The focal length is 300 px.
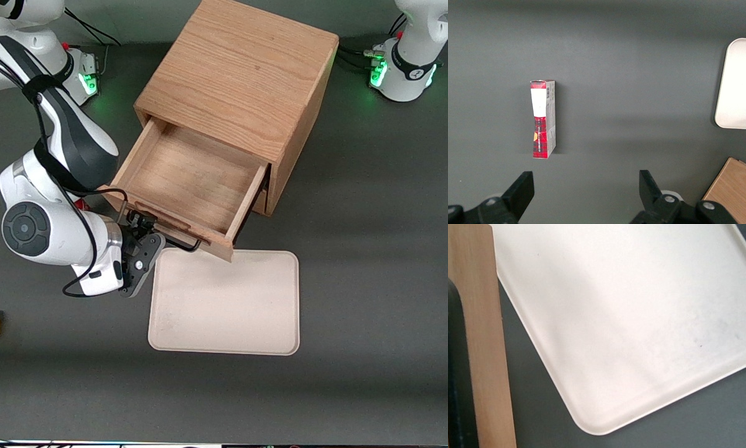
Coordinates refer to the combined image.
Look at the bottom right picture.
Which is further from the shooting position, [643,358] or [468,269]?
[643,358]

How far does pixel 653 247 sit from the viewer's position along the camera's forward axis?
14.44 inches

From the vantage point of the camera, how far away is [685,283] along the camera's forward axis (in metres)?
0.358

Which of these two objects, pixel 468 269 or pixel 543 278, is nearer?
pixel 468 269

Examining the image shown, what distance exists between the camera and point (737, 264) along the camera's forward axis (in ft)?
1.143

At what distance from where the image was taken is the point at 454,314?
0.124m

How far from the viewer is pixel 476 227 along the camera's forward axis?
205 millimetres

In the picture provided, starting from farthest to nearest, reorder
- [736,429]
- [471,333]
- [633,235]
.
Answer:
[633,235], [736,429], [471,333]

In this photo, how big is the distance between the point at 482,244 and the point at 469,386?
12.3cm

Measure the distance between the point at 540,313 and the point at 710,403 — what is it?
0.769 feet

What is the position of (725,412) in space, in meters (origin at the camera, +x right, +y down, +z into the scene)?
(0.147, 0.088, 0.344)

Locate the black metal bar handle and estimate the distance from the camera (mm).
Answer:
[452, 380], 116 mm

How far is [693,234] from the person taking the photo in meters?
0.359

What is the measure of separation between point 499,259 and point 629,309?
0.188 m

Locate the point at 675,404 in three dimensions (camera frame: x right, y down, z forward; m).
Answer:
(0.092, 0.082, 0.356)

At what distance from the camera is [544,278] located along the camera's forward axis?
0.392 m

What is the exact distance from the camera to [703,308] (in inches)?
13.90

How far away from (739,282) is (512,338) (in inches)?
11.11
